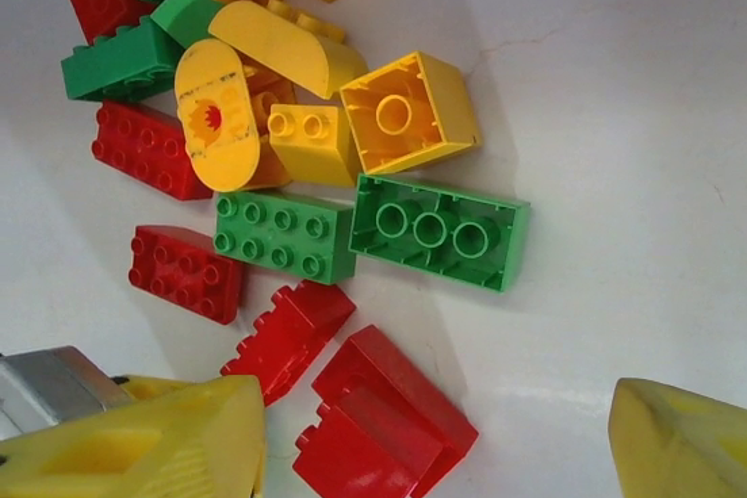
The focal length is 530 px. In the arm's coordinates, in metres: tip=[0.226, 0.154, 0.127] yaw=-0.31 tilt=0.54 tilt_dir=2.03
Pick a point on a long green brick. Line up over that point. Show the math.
Long green brick: at (127, 66)
Going straight down, the gripper lands at: (555, 278)
Offset right in the picture ≈ -0.185 m
Offset up in the picture ≈ 0.086 m
Picture right, in the arm's axes = (cos(yaw), sin(yaw)) = (cos(-0.31), sin(-0.31)) = (0.952, -0.305)
Picture up, in the arm's axes = (-sin(yaw), cos(yaw)) = (0.305, 0.952)
Move = offset right * picture right + offset up * picture up = -0.185 * (0.952, -0.305) + 0.086 * (0.305, 0.952) = (-0.150, 0.138) m
Target = tip + move = (0.226, 0.154) + (-0.150, 0.138) = (0.076, 0.292) m
Distance to move = sqrt((-0.150)^2 + 0.138^2) = 0.204 m
Lined up before moving (within 0.02 m)? 0.204 >= 0.02, so no
